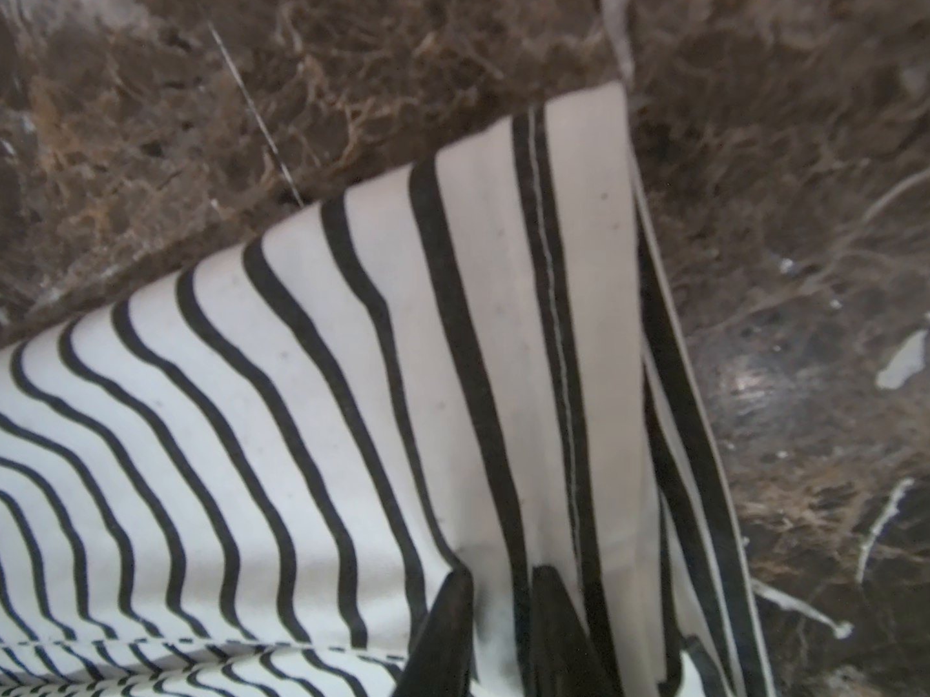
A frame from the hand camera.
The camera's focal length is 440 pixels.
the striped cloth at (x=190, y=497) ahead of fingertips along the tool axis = 0.019 metres.
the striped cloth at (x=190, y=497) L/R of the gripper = Left.
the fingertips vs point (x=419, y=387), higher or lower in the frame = Lower.
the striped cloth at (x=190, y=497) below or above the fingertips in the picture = Above.
